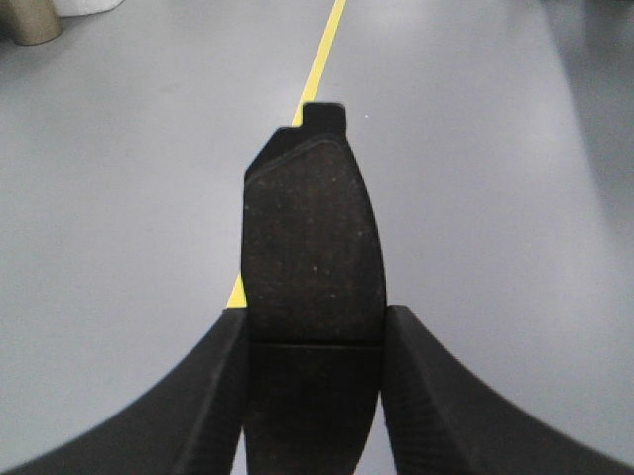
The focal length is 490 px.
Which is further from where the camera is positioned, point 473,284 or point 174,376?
point 473,284

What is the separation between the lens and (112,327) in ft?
4.290

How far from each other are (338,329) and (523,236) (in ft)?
4.868

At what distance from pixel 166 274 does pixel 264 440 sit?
1.268 m

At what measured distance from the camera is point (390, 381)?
0.362ft

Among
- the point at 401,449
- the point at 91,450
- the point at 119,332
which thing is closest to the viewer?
the point at 91,450

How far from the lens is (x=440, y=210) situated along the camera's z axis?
4.815ft

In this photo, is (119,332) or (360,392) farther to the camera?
(119,332)

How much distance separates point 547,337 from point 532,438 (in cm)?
131.9

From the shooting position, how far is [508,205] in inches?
60.77

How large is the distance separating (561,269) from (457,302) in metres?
0.327

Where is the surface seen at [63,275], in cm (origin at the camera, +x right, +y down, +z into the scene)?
(-72.0, 10.7, 140.9)

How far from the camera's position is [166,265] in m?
1.302

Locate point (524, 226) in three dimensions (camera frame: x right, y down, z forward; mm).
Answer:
(628, -34, 1494)

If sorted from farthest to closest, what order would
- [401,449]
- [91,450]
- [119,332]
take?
[119,332] → [401,449] → [91,450]

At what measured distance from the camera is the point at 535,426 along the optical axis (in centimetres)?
7.2

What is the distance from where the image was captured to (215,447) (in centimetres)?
8.5

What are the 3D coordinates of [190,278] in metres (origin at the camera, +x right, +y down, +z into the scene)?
(-0.356, 0.114, 1.383)

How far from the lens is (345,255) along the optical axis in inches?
4.39

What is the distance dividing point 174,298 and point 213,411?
51.93 inches

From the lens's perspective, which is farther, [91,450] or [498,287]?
[498,287]

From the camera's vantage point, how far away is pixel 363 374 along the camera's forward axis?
0.116m

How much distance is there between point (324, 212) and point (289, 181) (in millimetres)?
11
